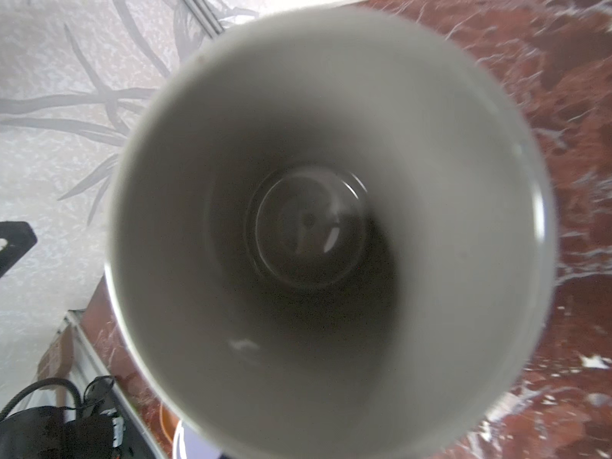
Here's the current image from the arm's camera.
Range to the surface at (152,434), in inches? Approximately 13.7 inches
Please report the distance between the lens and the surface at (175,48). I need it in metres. Approximately 0.602 metres
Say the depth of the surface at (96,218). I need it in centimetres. Approximately 54.8 centimetres
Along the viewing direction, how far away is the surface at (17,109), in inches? Approximately 16.3 inches
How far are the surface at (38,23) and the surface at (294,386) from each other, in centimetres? Approximately 68.5 centimetres
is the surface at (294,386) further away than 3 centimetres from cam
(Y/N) Y
